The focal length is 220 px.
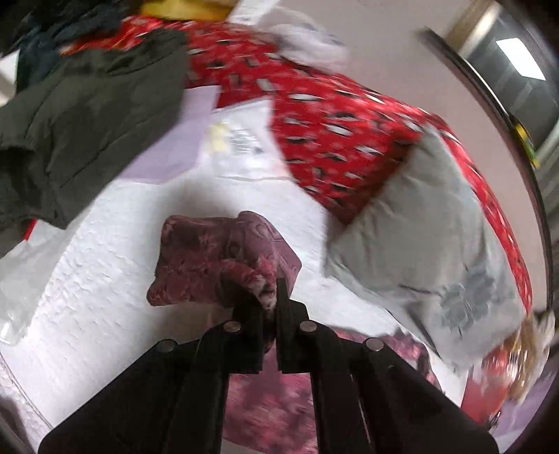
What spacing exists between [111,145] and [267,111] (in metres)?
0.27

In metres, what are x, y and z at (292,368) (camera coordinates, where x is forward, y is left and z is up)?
(0.064, -0.007, -0.049)

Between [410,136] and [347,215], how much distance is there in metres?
0.19

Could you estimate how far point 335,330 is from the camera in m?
0.27

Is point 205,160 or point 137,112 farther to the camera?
point 205,160

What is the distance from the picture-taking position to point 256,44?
0.31m

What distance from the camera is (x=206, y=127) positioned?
0.35m

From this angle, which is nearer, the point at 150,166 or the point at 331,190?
the point at 150,166

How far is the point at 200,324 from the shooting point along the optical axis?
0.678 feet

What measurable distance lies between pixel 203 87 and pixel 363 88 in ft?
1.03

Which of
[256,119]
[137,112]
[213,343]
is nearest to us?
[213,343]

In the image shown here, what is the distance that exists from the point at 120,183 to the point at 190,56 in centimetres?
33.3

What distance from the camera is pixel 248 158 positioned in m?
0.35

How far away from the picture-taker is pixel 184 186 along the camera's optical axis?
0.942 feet

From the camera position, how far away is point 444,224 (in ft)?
0.70

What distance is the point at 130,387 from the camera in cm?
4.1

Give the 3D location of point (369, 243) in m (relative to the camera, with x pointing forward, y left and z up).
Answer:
(0.280, -0.137, -0.022)
